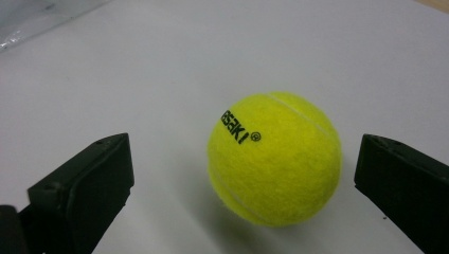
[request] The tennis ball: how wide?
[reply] 5.7 cm
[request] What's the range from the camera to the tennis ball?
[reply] 8.8 cm
